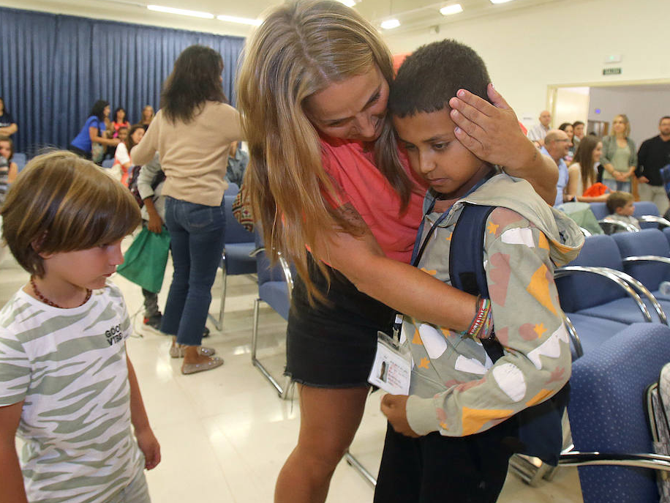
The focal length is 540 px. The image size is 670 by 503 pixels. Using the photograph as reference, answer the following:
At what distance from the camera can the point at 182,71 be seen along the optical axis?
2484 mm

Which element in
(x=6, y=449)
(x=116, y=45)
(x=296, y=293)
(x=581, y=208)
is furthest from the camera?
(x=116, y=45)

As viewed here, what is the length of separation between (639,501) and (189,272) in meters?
2.27

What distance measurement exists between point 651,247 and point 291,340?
9.16ft

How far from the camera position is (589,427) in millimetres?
1126

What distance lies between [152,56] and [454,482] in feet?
35.8

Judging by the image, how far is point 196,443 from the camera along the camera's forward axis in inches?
84.0

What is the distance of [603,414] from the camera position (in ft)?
3.63

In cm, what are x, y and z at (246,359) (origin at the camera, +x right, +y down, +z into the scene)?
(-50, 61, 301)

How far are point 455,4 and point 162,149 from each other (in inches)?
285

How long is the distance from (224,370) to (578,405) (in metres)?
2.04

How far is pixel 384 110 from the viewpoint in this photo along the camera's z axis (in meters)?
0.91

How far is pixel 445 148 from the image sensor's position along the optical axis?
2.77ft

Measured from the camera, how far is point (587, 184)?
5.62m

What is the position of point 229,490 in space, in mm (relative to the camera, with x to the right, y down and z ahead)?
(-373, 839, 1845)

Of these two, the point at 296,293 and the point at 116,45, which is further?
the point at 116,45

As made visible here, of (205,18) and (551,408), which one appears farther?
(205,18)

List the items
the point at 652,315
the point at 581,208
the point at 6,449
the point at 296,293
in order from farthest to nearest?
the point at 581,208 > the point at 652,315 > the point at 296,293 > the point at 6,449

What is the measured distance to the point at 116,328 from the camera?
1022mm

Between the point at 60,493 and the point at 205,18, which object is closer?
the point at 60,493

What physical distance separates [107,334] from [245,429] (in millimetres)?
1406

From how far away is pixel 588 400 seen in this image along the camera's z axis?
113 cm

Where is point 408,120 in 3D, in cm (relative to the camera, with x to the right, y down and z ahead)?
(11, -20, 85)
